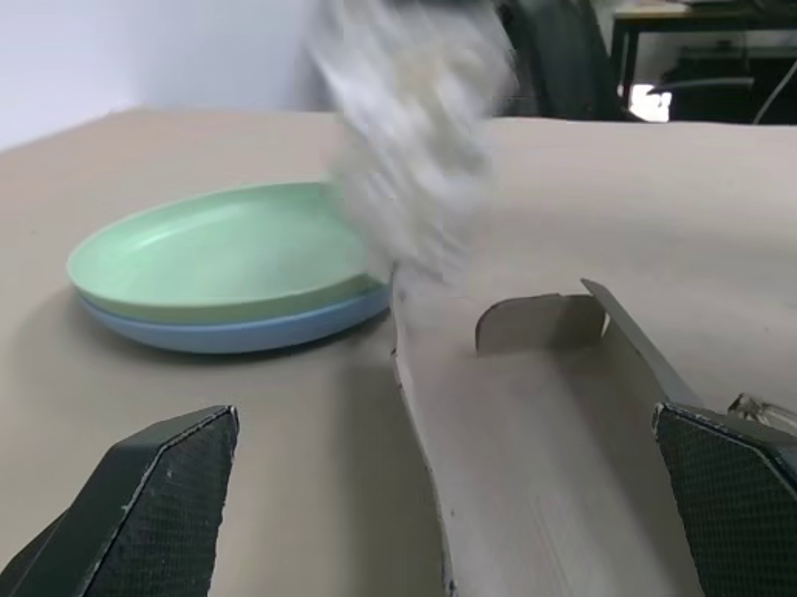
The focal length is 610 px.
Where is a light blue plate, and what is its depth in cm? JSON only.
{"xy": [274, 333], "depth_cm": 25.9}
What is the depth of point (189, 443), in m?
0.08
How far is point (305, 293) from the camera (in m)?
0.25
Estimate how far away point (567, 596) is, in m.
0.16
